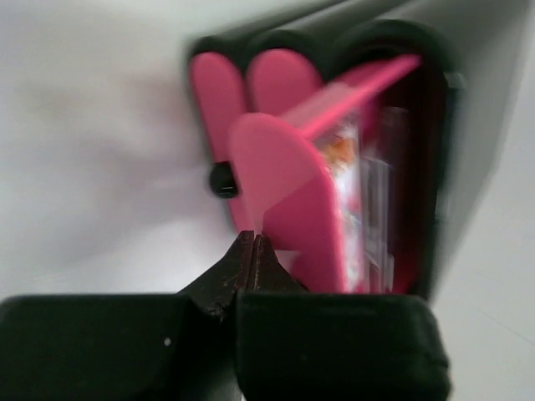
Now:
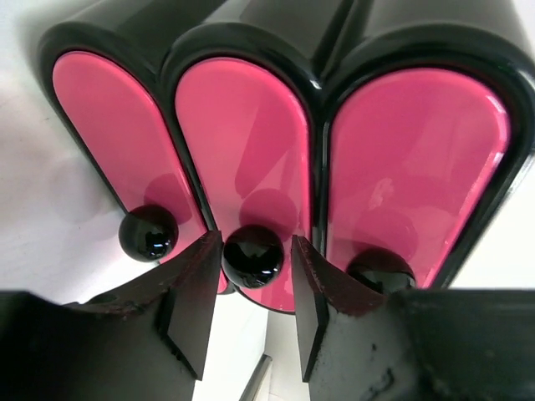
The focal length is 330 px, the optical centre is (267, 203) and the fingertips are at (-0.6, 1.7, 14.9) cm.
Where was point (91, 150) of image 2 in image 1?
[207, 122]
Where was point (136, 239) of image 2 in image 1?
[215, 183]
